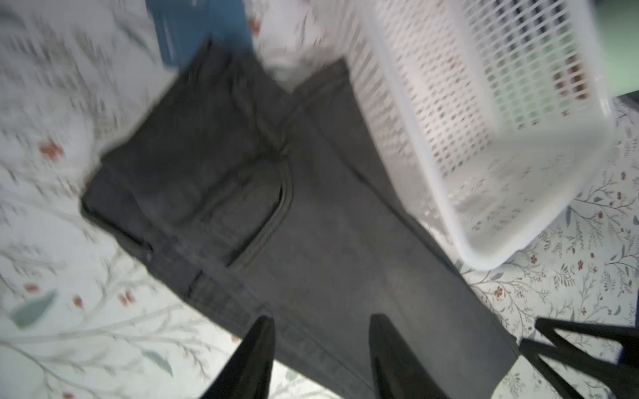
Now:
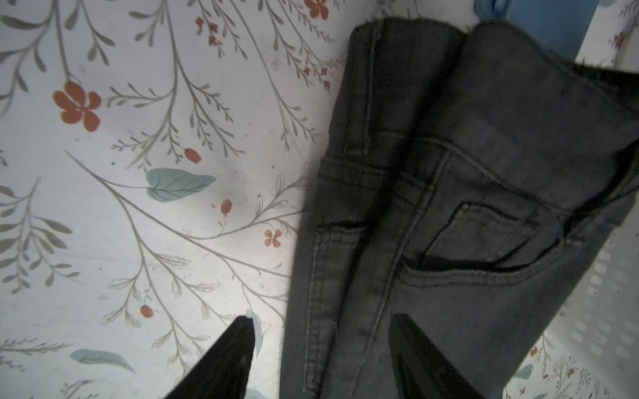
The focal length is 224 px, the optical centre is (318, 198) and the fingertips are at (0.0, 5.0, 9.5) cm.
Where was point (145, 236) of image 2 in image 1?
[35, 352]
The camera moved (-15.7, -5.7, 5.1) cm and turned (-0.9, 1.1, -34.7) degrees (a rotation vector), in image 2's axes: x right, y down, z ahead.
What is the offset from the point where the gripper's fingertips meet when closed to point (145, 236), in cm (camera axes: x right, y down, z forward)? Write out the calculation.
Match in image 1: (35, 352)
Lens distortion: small
Without the rotation = (35, 352) rotated by (0.9, -1.1, 34.7) degrees = (-13, 158)
Disparity in x = -13 − 145 = -158 px
Pixels from centre = -13 − 318 = -331 px
Depth = (focal length × move right − pixels from centre × move ahead) / disparity = (224 × (-15.7) − (-331) × 5.1) / (-158) = (-3516.8 − (-1688.1)) / (-158) = -1828.7 / (-158) = 11.6 cm
Right of the camera ≈ -9.0 cm
Down from the camera ≈ 1.8 cm
From the fingertips = (right, down, depth) − fingertips = (-9.0, 1.8, 11.6) − (0.0, 5.0, 9.5) = (-9.0, -3.2, 2.1) cm
Between the fingers? no
